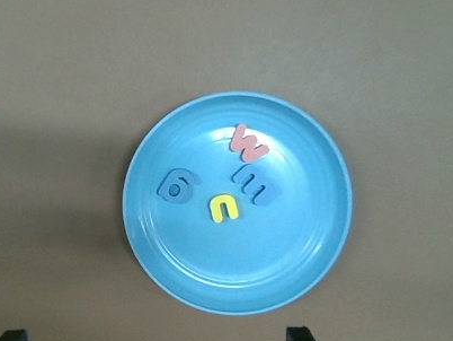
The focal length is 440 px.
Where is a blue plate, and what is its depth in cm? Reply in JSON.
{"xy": [238, 194], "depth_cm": 39.3}
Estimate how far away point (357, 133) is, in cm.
38.6
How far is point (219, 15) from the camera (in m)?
0.38
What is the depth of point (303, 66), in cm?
38.0
